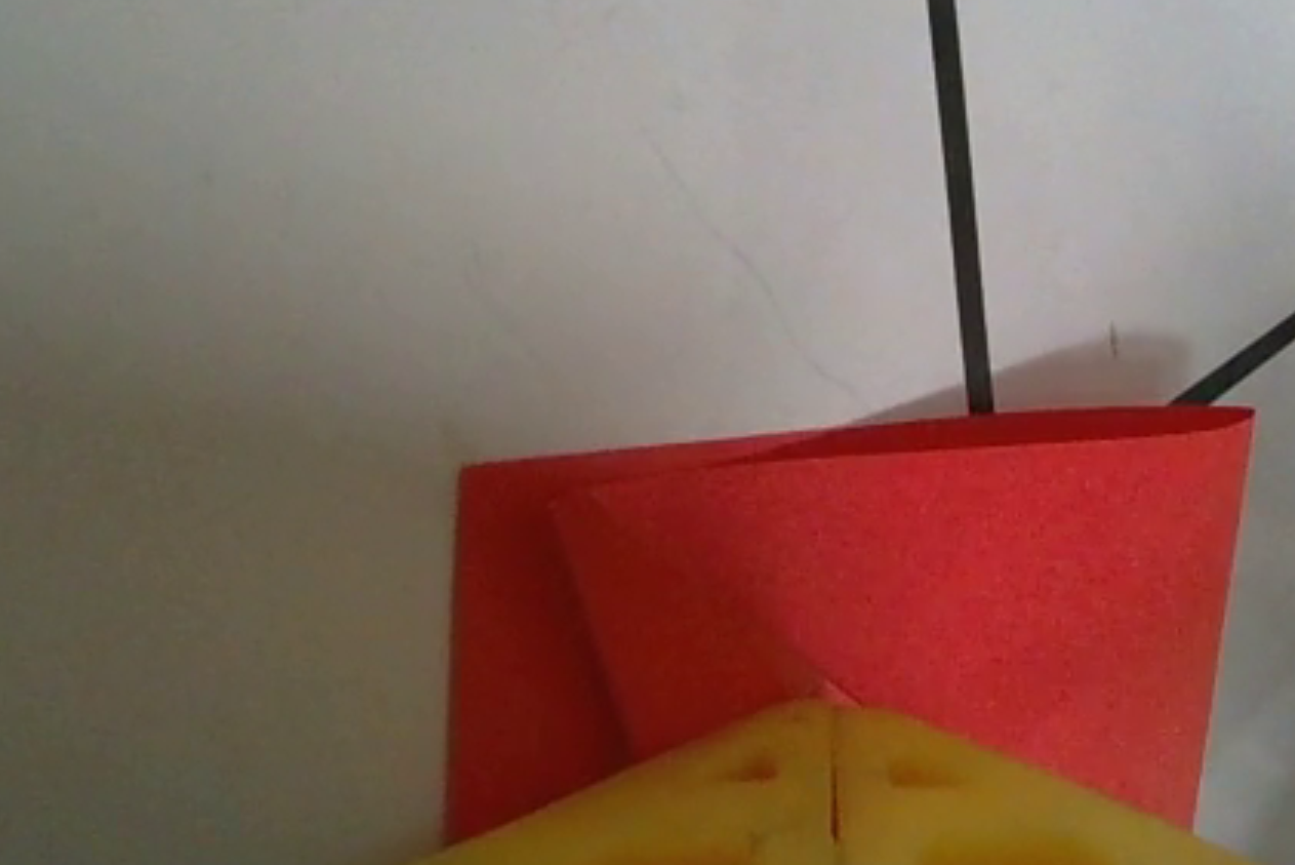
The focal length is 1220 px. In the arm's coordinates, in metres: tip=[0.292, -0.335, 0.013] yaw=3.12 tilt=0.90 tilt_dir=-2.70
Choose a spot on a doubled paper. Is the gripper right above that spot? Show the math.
Doubled paper: at (992, 552)
Spot straight below the gripper: (775, 753)
Error right in the image ≈ 0.020 m
Error up in the image ≈ 0.013 m
Image right, in the arm's axes = (cos(yaw), sin(yaw)) = (cos(3.12), sin(3.12)) = (-1.000, 0.022)
Image up, in the arm's axes = (-sin(yaw), cos(yaw)) = (-0.022, -1.000)
Move = error right × image right + error up × image up = 0.020 × (-1.000, 0.022) + 0.013 × (-0.022, -1.000) = (-0.020, -0.013) m
Goal = tip + move = (0.292, -0.335) + (-0.020, -0.013) = (0.272, -0.348) m
Distance to move = √((-0.020)² + (-0.013)²) = 0.024 m
Lined up (within 0.02 m)? 0.024 ≥ 0.02, so no
